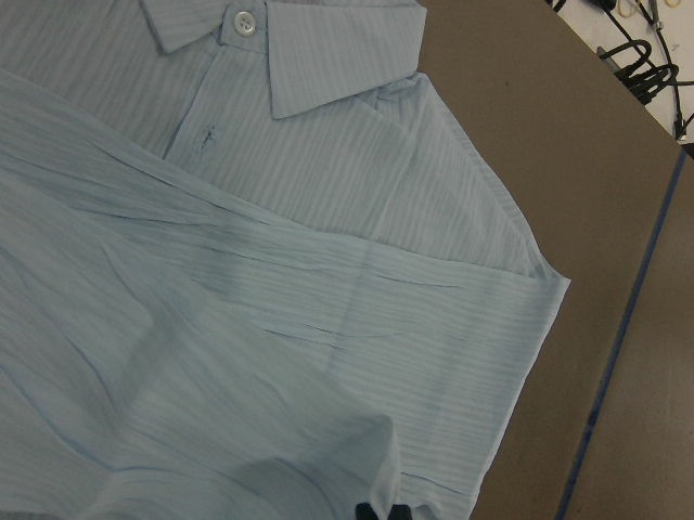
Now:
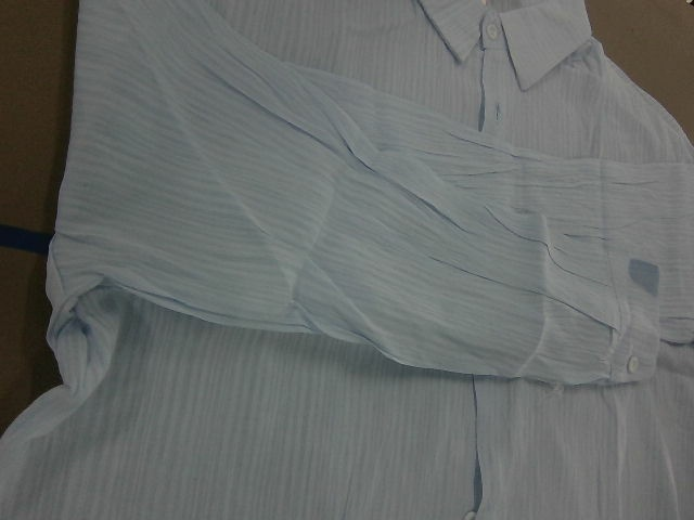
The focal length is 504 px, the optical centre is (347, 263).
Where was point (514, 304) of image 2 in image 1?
[107, 418]
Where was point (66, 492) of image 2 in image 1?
out of view
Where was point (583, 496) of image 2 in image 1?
out of view
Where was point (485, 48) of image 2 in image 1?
[224, 43]
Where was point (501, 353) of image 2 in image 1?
[51, 484]
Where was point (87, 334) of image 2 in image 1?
out of view
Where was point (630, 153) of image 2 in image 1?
[428, 242]
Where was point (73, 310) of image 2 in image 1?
out of view
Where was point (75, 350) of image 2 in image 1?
out of view
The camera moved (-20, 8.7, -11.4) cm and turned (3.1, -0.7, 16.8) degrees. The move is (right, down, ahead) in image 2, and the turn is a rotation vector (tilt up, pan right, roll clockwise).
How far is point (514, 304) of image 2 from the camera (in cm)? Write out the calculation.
Same point in image 1: (107, 418)
Lens distortion: small
With the camera's turn undone = (107, 418) rotated by (-3.1, 0.7, -16.8) degrees = (169, 511)
Disparity in x = 169 - 514 = -345 px
Pixels from centre = 169 - 347 = -178 px
Depth = (focal length * move right - pixels from centre * move ahead) / disparity = (504 * (-20) - (-178) * (-11.4)) / (-345) = (-10080 - 2029.2) / (-345) = -12109.2 / (-345) = 35.1 cm
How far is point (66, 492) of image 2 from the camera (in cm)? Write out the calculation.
Same point in image 1: out of view, so can't triangulate
Depth by eye ≈ 22.8 cm
